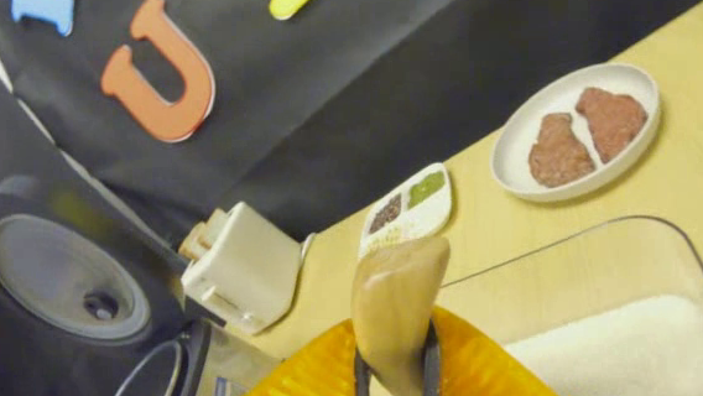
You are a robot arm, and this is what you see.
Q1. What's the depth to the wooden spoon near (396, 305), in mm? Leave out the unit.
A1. 107

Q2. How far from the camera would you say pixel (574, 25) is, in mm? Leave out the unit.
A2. 501

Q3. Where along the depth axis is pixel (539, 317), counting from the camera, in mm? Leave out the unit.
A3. 280

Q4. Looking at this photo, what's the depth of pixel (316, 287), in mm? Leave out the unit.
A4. 607

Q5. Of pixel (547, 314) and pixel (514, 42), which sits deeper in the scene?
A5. pixel (514, 42)

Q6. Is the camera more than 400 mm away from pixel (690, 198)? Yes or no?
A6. no

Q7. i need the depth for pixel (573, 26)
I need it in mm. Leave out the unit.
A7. 503

